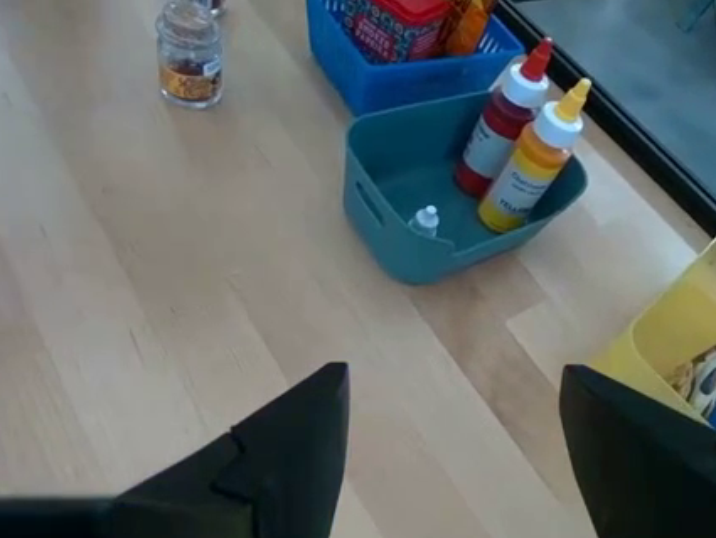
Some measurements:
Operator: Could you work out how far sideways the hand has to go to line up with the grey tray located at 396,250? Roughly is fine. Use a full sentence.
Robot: The side offset from the fingertips to the grey tray located at 396,250 works out to 20 millimeters to the left.
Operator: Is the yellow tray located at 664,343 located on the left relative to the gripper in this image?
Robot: no
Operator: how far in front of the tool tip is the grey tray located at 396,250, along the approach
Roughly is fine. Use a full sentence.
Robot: Looking down the gripper's axis, the fingertips are behind the grey tray located at 396,250 by 219 millimeters.
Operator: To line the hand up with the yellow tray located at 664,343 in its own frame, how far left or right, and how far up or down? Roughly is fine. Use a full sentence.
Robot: In the gripper's frame, pointing the fingers straight at the yellow tray located at 664,343 calls for a shift of 169 millimeters to the right and 112 millimeters down.
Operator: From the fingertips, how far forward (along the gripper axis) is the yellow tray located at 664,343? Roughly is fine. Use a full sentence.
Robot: Measured along the approach axis, the fingertips are short of the yellow tray located at 664,343 by 256 millimeters.
